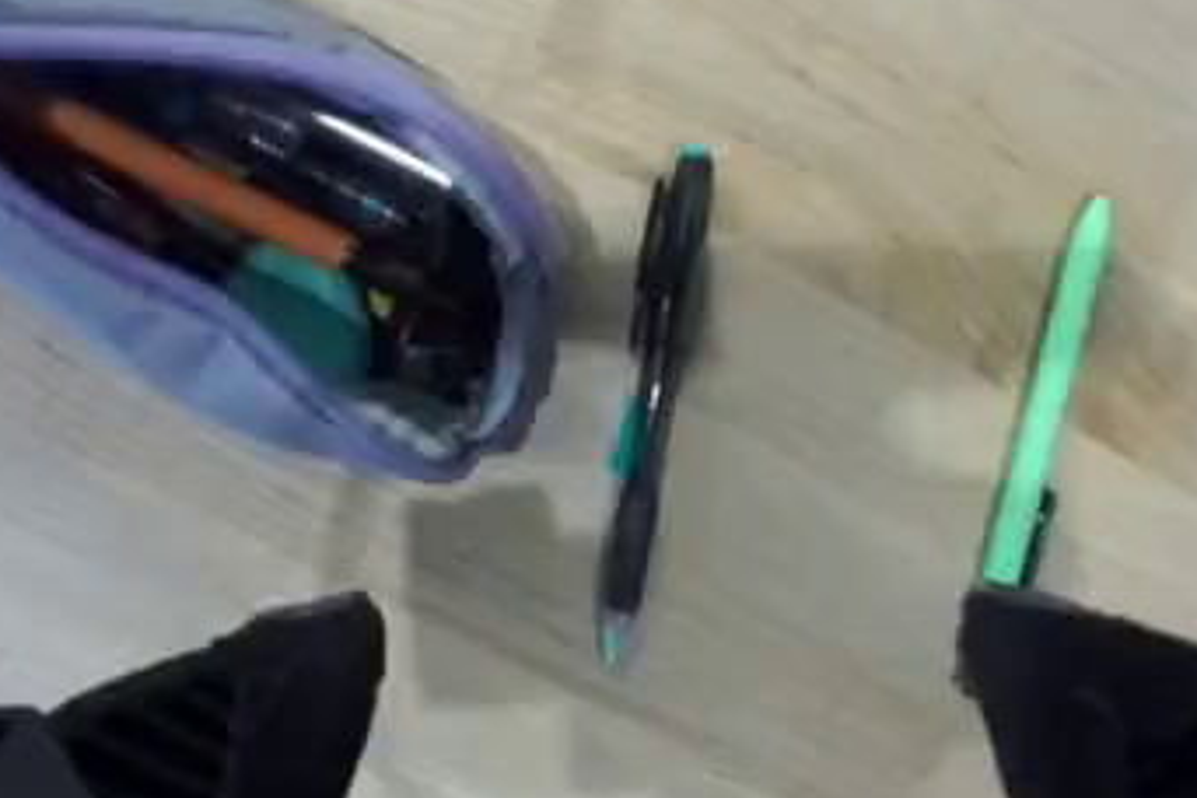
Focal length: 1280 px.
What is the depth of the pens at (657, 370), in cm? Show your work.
Actual size ~ 14.8 cm
Edges: (617, 668), (689, 144)
Apparent size = sqrt((689 - 617)**2 + (668 - 144)**2) = 529 px
Distance = focal length * actual size / apparent size = 1280 * 14.8 / 529 = 35.8 cm
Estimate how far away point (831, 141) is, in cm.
35.4
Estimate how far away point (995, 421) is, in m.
0.370
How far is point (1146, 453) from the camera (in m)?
0.375
